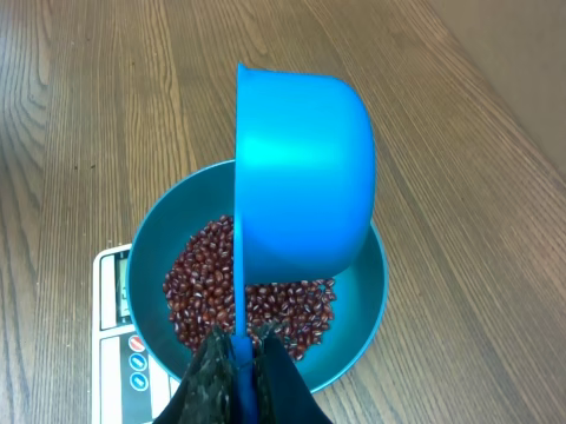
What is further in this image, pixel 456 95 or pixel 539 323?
pixel 456 95

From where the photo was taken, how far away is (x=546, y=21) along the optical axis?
41.5 cm

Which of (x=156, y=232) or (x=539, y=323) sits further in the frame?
(x=539, y=323)

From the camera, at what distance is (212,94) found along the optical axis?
1.514 feet

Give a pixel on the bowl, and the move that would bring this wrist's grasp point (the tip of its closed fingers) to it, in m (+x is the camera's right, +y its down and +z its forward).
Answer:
(369, 318), offset (0.061, 0.031, 0.146)

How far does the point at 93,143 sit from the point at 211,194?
0.683ft

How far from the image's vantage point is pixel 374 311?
0.240 m

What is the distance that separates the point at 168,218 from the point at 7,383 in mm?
194

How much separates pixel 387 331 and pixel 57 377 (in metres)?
0.276

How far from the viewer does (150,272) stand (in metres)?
0.264

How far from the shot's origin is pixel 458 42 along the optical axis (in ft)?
1.741

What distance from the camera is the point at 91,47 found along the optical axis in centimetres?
49.8

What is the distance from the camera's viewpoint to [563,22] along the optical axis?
400 mm

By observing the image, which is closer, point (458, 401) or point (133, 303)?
point (133, 303)

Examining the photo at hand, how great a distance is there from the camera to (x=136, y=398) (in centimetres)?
27.8

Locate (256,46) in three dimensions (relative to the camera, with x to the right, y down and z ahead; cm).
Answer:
(-3.6, -22.2, 51.0)

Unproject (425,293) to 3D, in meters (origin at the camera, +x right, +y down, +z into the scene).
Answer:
(0.126, 0.073, 0.351)

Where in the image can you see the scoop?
(304, 166)

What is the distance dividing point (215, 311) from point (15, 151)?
0.318 meters
